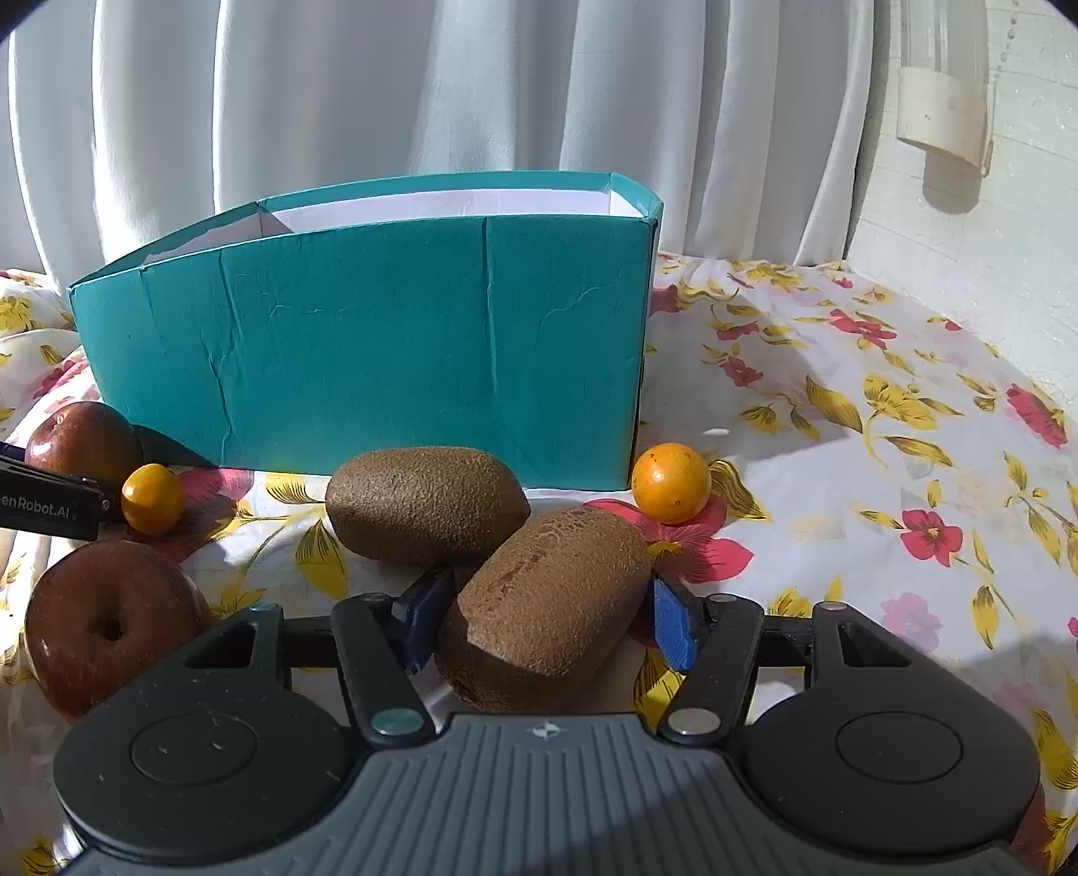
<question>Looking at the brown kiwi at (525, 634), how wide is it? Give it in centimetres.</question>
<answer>3.6</answer>
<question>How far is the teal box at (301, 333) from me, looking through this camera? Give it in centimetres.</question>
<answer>16.4</answer>
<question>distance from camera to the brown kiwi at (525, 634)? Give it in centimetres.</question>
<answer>10.3</answer>
